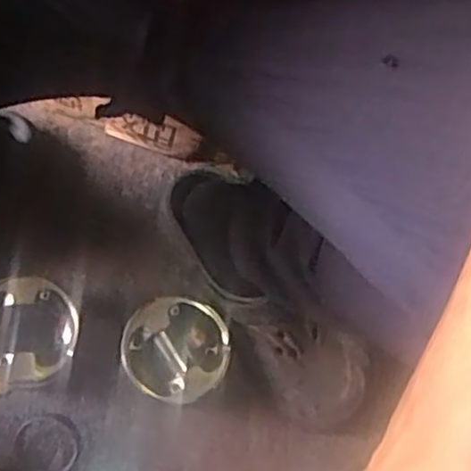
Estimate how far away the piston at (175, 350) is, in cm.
64.2
